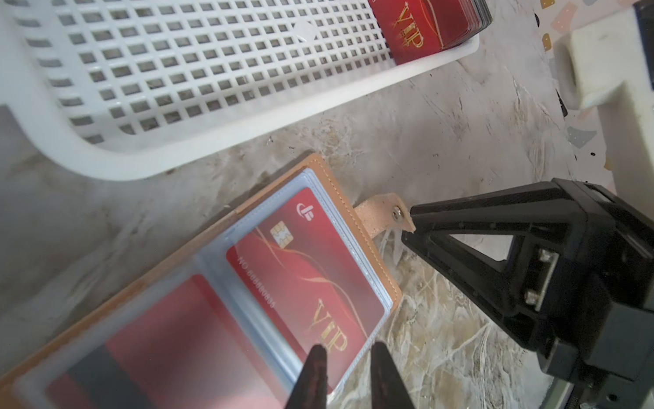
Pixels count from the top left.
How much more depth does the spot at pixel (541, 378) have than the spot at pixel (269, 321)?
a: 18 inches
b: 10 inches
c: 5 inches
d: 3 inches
c

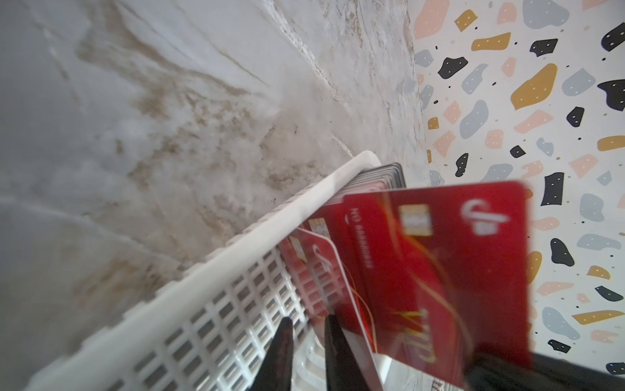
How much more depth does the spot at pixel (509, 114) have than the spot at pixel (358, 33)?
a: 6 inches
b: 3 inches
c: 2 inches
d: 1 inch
a

